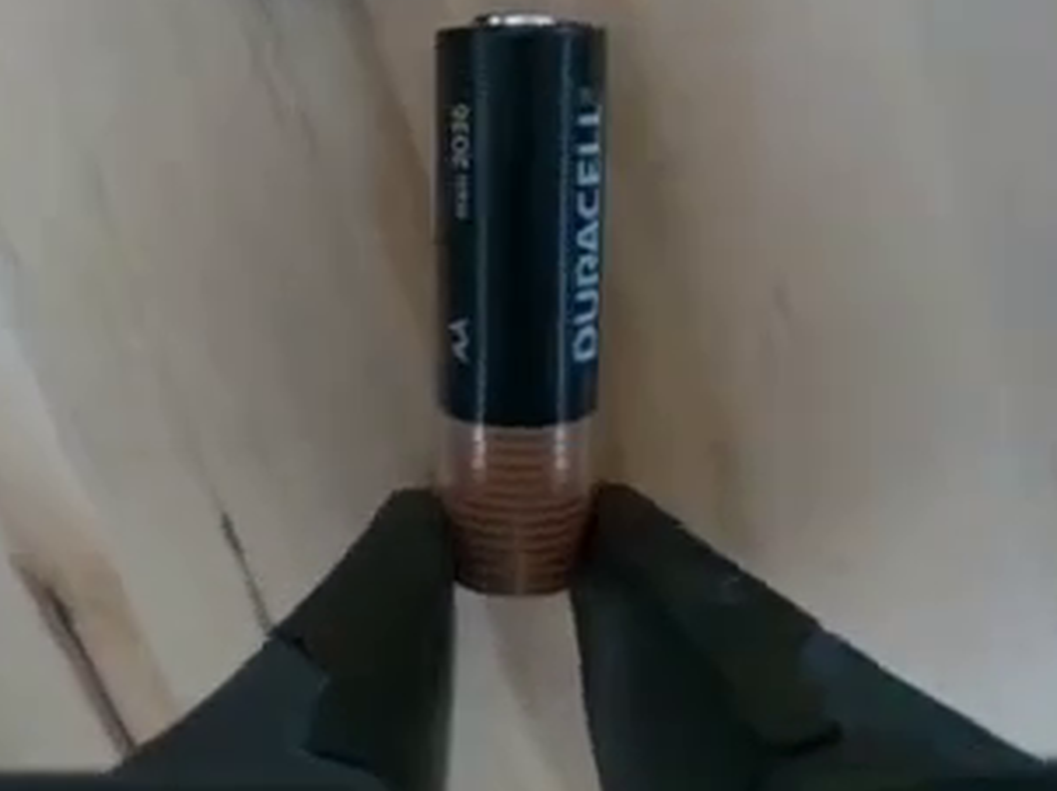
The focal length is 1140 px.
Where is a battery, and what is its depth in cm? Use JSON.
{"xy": [519, 61], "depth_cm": 7.4}
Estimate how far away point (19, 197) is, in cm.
9.3
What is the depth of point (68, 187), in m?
0.092
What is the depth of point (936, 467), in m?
0.084
